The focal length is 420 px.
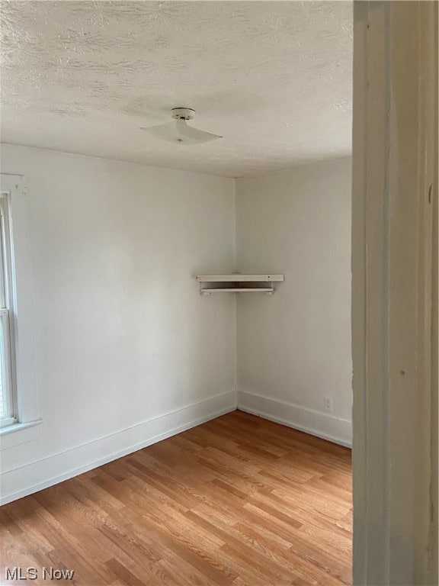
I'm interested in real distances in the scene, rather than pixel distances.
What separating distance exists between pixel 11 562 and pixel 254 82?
2640 millimetres

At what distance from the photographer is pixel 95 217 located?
311 centimetres

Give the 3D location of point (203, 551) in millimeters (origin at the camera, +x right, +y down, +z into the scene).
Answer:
(-85, 1402, 2307)

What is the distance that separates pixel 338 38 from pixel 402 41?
983 mm

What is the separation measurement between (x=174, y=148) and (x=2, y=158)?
108 cm

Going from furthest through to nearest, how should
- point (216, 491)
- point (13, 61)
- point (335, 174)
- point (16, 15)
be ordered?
point (335, 174) → point (216, 491) → point (13, 61) → point (16, 15)

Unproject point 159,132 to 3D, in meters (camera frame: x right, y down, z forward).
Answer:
(-0.28, -0.75, 1.98)

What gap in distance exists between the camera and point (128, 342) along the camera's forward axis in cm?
338

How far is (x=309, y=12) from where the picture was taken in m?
1.21

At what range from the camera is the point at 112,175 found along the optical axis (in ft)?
10.5

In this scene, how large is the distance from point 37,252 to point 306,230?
213cm

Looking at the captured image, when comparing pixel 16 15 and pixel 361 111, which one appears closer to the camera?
pixel 361 111

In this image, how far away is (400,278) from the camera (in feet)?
1.81

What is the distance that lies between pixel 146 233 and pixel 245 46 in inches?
85.5

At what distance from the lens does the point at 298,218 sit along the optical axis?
368 cm

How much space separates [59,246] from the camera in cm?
293

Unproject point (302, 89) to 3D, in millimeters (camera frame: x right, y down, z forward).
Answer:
(355, -864, 1807)

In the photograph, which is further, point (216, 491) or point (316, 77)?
point (216, 491)

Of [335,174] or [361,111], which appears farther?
[335,174]

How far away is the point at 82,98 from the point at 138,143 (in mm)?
832

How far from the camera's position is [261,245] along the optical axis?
13.0ft

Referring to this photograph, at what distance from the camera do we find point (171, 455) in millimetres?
3373

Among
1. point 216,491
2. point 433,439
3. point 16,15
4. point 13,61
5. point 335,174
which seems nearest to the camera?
point 433,439
